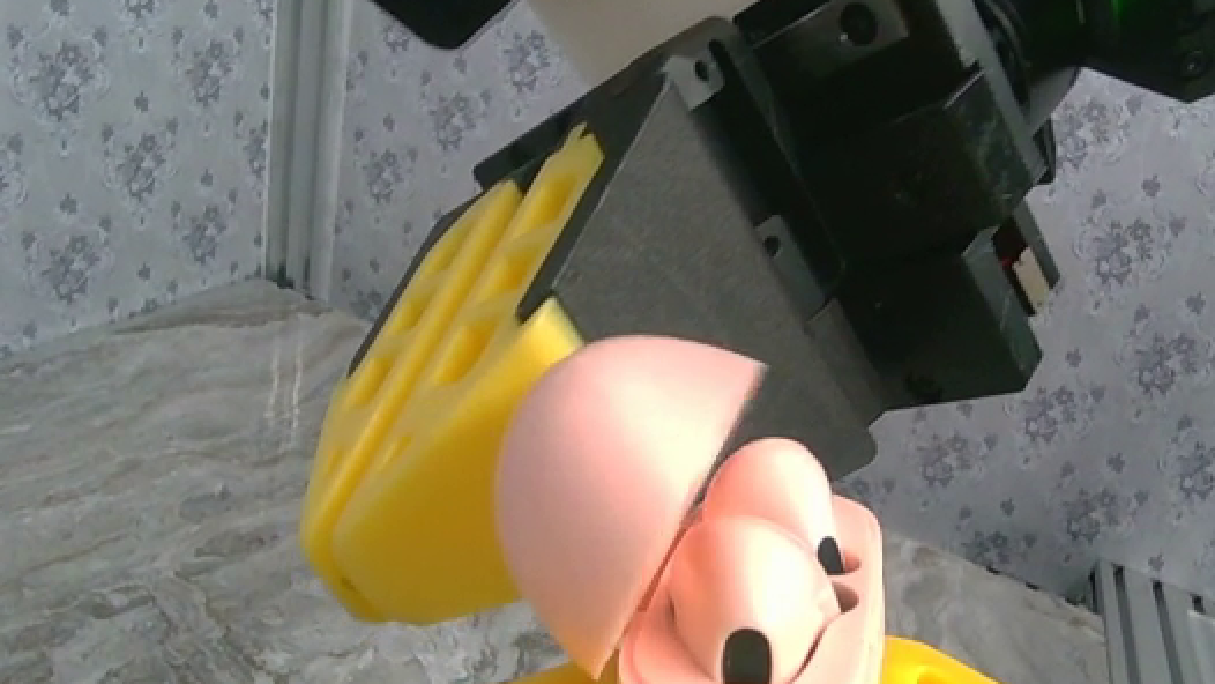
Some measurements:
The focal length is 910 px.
Query: Distance of the pink earbud at x=754, y=604 from the lens in m? Use a full sentence.
Result: Looking through the camera, the pink earbud at x=754, y=604 is about 0.064 meters away.
Query: Distance of the lid from the lens in m? Use a full sentence.
Result: Looking through the camera, the lid is about 0.066 meters away.
Query: Jaw opening for the pink earbud at x=754, y=604 in m? Tell me briefly.
Result: Edge to edge, the pink earbud at x=754, y=604 spans 0.013 meters.
Query: How far are the pink earbud at x=754, y=604 and the lid at x=615, y=442 from each other in m? Use a full sentence.
Result: The actual distance between the pink earbud at x=754, y=604 and the lid at x=615, y=442 is close to 0.015 meters.
